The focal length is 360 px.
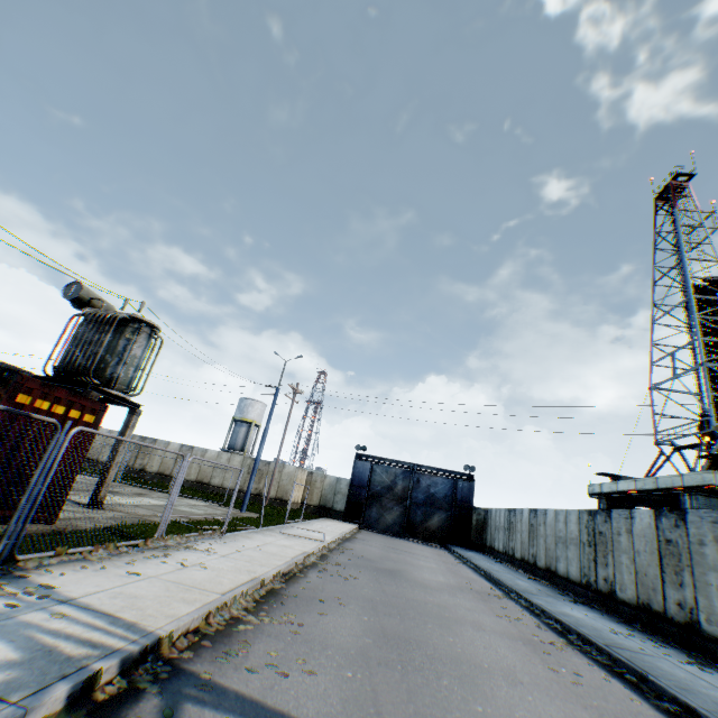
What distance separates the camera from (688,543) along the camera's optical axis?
385 inches

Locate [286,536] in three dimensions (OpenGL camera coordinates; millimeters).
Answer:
(-2994, -7356, -14852)

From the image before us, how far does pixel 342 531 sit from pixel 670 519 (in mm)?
16842

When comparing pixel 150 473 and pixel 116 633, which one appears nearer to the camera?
pixel 116 633

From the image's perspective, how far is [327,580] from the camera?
9680 millimetres

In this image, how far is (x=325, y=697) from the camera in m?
4.11

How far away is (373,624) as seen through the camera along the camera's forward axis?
22.7 ft

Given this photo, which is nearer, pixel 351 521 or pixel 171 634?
pixel 171 634

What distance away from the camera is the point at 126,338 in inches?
501

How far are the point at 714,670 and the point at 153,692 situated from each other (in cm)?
1119

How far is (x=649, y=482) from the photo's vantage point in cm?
2397

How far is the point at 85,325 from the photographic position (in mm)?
12352

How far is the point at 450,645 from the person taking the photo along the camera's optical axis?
665 cm

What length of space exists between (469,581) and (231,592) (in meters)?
11.6

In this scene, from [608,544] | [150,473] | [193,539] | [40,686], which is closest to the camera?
[40,686]

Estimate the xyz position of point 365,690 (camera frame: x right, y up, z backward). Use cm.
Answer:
(8, -409, -443)

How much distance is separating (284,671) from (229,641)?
1.01m

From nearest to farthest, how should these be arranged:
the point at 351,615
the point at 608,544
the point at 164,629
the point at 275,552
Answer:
the point at 164,629, the point at 351,615, the point at 275,552, the point at 608,544

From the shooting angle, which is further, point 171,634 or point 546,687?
point 546,687

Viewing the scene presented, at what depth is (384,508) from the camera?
3222 cm

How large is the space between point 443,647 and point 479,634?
1797 mm

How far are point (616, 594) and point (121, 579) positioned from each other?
15064mm

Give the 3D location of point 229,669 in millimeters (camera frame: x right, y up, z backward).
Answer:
(-1542, -3693, -4273)
